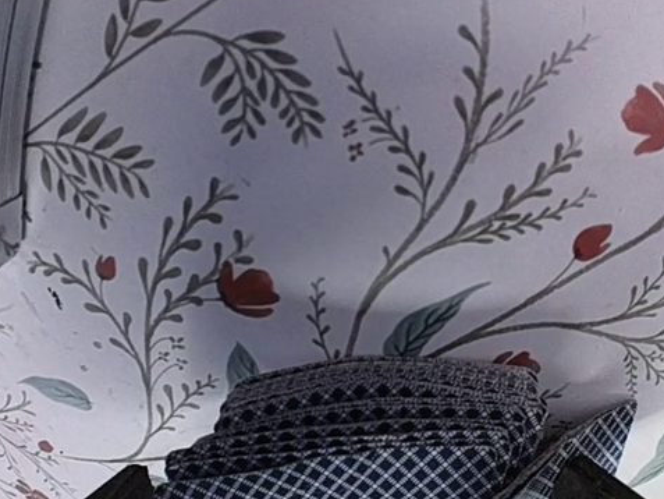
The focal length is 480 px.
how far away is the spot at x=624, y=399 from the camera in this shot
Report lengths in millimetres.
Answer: 91 millimetres or so.
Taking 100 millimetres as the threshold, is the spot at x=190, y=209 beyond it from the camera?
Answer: No
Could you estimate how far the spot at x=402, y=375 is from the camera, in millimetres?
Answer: 87 millimetres from the camera.
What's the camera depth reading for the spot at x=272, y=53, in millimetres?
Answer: About 72 millimetres from the camera.
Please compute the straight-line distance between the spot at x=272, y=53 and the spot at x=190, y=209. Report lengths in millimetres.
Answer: My estimate is 32 millimetres.
